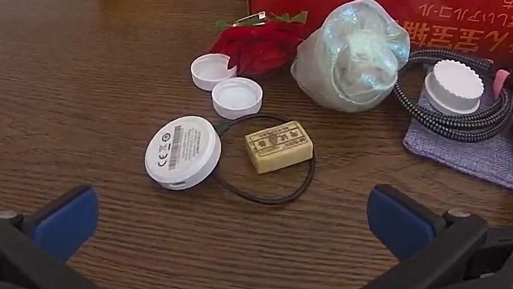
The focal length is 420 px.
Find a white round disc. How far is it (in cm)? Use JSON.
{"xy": [183, 151], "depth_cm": 21.0}
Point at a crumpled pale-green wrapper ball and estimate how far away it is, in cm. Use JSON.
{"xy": [352, 63], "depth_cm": 21.7}
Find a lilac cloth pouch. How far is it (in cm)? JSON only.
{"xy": [479, 159], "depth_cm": 21.2}
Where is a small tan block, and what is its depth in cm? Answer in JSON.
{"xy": [280, 147], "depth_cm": 21.7}
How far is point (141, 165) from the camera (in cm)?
22.4
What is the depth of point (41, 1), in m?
0.39
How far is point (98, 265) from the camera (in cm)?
17.6
